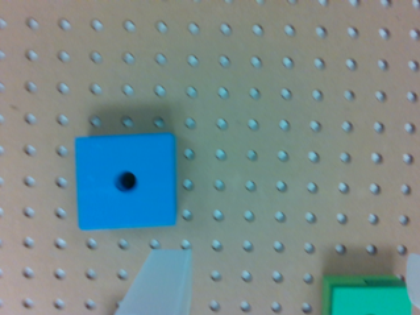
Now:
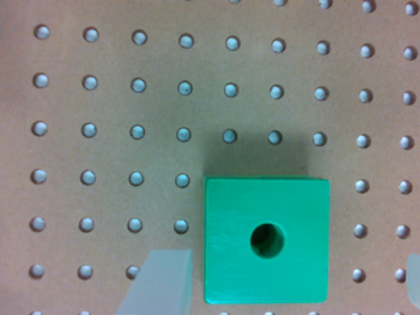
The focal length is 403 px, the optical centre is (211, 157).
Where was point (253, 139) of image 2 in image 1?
[358, 252]
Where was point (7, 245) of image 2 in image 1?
out of view
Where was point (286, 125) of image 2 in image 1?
[380, 243]
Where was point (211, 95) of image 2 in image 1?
[329, 224]
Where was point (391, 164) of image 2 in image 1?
out of view
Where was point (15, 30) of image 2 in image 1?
[203, 186]
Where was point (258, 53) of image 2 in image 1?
[361, 195]
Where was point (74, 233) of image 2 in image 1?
out of view
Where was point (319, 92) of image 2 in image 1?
[403, 220]
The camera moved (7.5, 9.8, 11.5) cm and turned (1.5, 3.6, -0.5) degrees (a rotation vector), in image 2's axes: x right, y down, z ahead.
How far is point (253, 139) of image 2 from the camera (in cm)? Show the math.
Match in image 1: (358, 252)
Lens distortion: small
Without the rotation = (358, 252) rotated by (-1.5, -3.6, 0.5) degrees = (330, 262)
Parallax in y = 262 − 139 = 123 px
Pixels from centre = 262 − 157 = 105 px
Depth = (focal length × move down − pixels from centre × move ahead) / parallax = (403 × 9.8 − 105 × 11.5) / 123 = (3949.4 − 1207.5) / 123 = 2741.9 / 123 = 22.3 cm
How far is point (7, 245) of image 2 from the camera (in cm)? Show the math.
Match in image 1: out of view, so can't triangulate
Depth ≈ 21.5 cm
